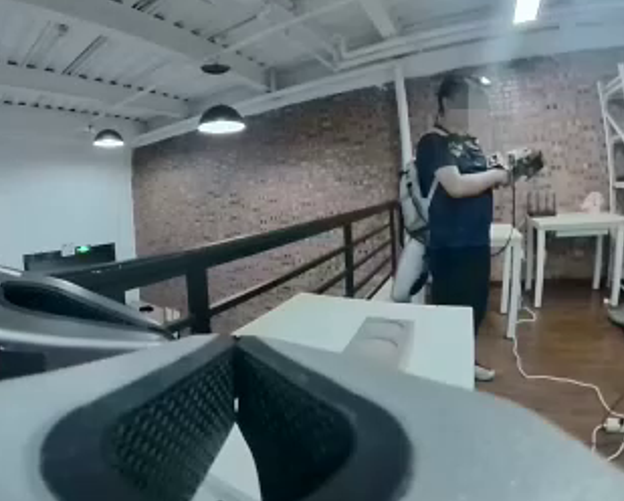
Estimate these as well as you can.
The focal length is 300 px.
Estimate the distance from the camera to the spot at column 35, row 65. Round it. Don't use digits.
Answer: Two hundred twenty-seven centimetres
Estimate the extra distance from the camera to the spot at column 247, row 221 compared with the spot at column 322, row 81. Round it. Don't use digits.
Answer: Ninety-two centimetres
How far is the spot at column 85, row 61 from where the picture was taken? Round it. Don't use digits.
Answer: Two hundred fifty centimetres
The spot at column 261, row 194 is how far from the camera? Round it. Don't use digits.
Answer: Four hundred sixteen centimetres
